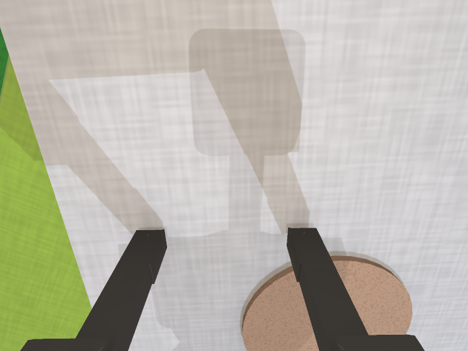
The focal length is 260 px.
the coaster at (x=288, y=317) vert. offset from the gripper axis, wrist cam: 5.6 centimeters down.
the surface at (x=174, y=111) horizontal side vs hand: Left.
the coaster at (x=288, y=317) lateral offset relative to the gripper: 3.6 centimeters to the right.
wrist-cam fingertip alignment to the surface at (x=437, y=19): 8.2 centimeters to the right, 9.5 centimeters up.
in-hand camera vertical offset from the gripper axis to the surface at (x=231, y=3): 10.0 centimeters up.
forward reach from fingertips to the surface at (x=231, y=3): 0.8 centimeters.
